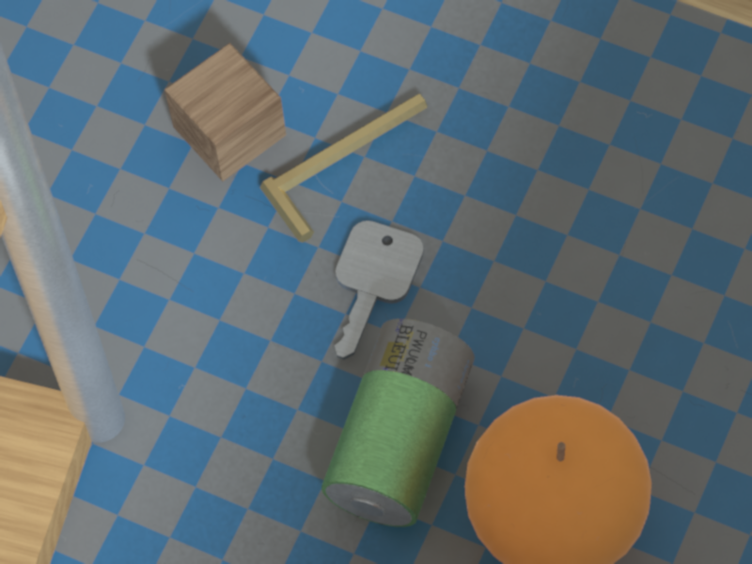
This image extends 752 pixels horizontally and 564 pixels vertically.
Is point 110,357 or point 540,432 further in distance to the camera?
point 110,357

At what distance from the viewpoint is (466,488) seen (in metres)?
0.802

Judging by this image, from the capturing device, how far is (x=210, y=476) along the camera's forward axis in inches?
33.14

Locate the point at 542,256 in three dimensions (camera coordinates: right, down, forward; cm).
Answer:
(5.8, -0.9, 87.2)

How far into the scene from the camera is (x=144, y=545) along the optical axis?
832mm

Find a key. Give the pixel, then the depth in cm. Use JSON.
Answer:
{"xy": [374, 274], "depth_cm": 86.8}

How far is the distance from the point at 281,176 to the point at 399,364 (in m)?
0.098

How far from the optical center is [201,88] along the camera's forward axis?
2.862ft

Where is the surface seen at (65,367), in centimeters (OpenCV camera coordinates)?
(-9.8, 2.7, 78.9)

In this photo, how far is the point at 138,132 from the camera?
0.899m

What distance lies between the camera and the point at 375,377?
2.700 ft

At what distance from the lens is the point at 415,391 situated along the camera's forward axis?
0.817 meters

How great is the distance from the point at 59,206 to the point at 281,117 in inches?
3.33

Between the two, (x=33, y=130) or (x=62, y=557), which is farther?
(x=33, y=130)

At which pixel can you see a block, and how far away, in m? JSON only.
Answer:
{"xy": [226, 112], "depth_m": 0.868}

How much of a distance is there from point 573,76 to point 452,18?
0.165 ft

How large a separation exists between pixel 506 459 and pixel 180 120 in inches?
7.29

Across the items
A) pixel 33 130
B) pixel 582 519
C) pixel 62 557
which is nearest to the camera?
pixel 582 519

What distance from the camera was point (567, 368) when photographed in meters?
0.854
